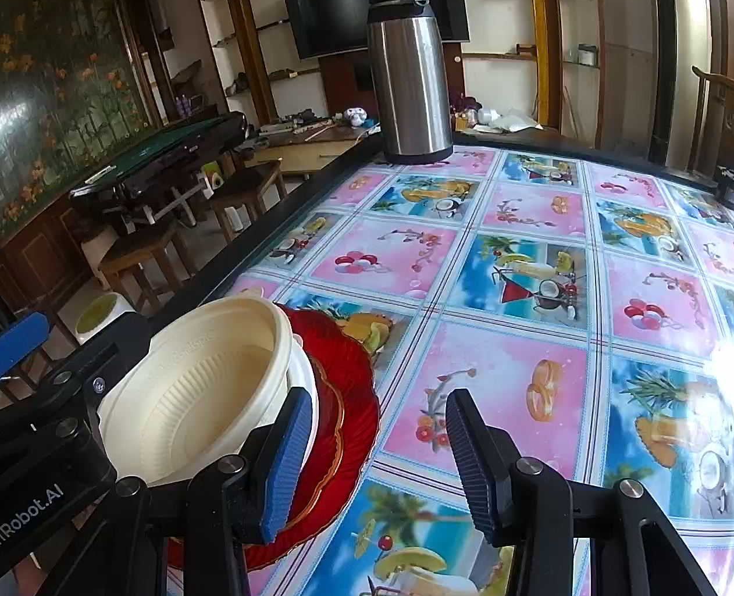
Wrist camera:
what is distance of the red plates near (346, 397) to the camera 22.0cm
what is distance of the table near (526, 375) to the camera 24.3cm
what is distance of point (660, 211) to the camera 38.0cm
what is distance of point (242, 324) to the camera 22.1cm
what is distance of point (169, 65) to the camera 251.4cm
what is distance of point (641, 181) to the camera 45.3cm
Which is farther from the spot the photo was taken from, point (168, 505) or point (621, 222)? point (621, 222)
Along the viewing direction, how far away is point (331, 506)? 16.1cm
